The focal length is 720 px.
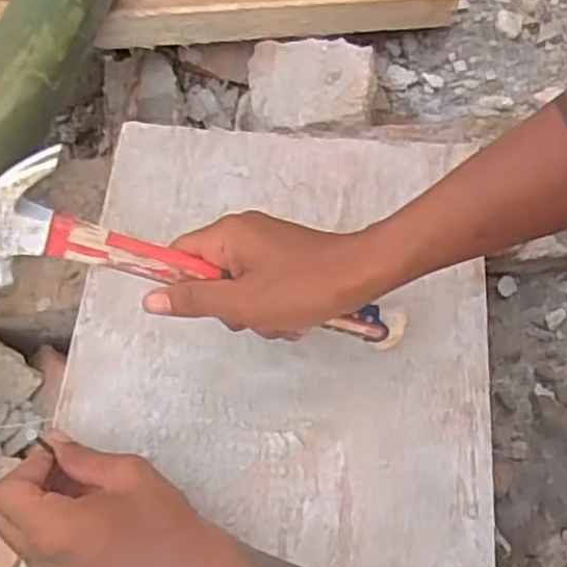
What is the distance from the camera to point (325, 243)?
428 mm

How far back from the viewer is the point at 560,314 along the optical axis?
64.2cm

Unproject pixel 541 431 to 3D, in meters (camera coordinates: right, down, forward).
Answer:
(0.219, 0.126, 0.596)

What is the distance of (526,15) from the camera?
30.66 inches

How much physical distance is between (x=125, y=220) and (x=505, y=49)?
0.47 m

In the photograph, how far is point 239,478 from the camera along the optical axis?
467 mm

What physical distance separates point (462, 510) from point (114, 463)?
0.723 ft

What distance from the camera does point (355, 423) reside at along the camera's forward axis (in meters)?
0.48

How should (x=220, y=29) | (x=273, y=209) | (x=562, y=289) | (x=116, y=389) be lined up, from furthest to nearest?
(x=220, y=29), (x=562, y=289), (x=273, y=209), (x=116, y=389)

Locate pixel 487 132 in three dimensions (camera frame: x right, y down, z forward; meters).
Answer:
(0.194, -0.144, 0.678)

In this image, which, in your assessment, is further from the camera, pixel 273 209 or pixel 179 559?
pixel 273 209

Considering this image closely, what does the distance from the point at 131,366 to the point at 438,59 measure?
0.50 meters

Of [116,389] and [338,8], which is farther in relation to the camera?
[338,8]

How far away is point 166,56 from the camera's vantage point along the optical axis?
77.2cm

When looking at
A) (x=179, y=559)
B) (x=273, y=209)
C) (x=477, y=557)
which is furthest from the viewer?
(x=273, y=209)

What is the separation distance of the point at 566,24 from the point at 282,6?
313 mm

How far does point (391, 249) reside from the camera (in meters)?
0.40

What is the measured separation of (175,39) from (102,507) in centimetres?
48.5

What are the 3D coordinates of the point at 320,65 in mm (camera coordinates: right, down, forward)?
(37, -215, 714)

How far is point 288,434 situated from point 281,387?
33 mm

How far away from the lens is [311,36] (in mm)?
740

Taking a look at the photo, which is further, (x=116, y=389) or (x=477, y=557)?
(x=116, y=389)

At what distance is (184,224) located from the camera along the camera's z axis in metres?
0.56
